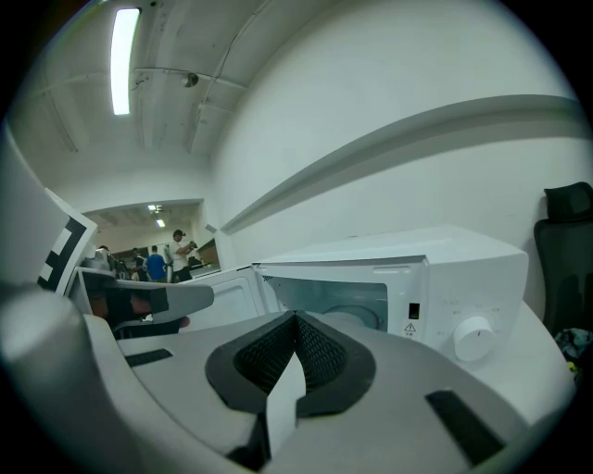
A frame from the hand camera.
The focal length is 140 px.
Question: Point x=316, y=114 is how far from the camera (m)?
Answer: 0.725

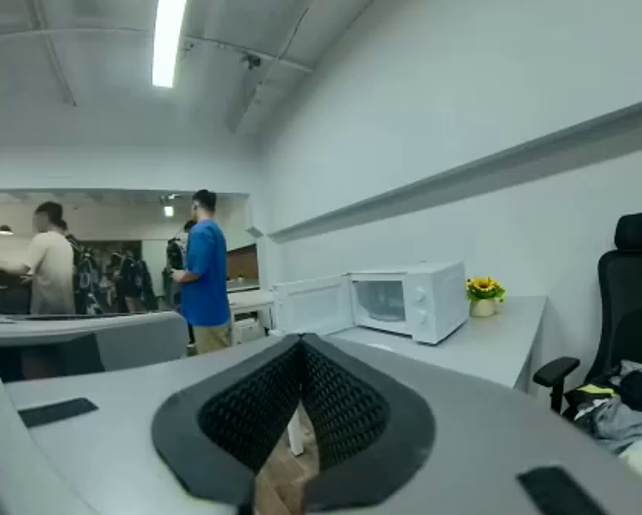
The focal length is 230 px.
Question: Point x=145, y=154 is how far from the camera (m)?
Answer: 2.350

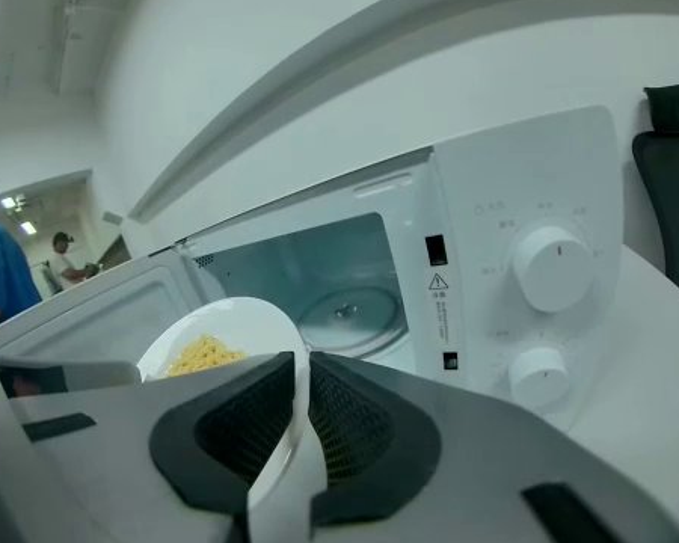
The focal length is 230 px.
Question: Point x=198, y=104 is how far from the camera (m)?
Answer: 0.780

